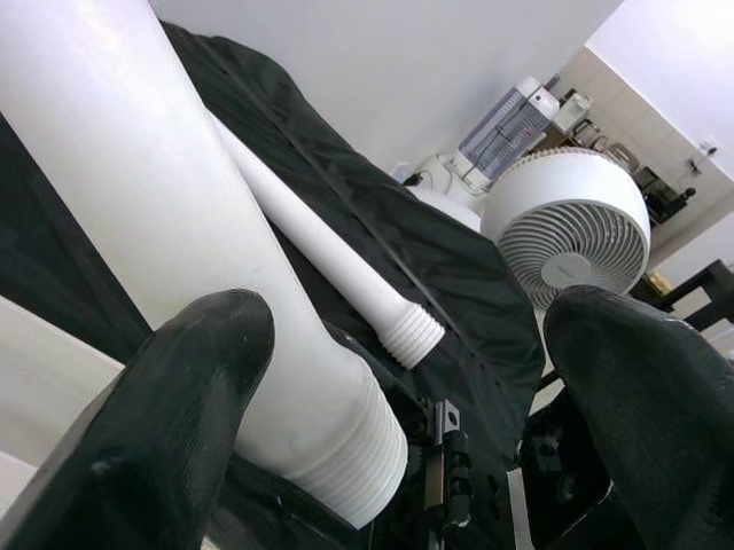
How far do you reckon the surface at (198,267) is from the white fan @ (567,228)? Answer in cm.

67.4 cm.

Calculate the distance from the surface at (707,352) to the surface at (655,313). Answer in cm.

1.2 cm.

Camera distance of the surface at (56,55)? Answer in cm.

8.5 cm.

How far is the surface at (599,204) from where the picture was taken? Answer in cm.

63.6 cm.

